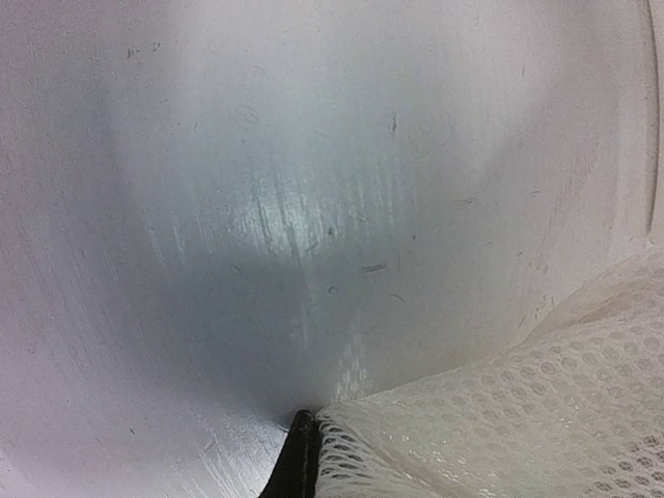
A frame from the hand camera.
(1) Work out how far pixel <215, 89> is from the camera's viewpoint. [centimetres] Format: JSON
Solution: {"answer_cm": 6.1}
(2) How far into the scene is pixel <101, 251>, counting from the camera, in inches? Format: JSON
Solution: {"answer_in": 2.4}
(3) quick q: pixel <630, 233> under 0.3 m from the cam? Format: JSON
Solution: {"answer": true}
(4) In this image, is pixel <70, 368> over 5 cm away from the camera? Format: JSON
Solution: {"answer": true}
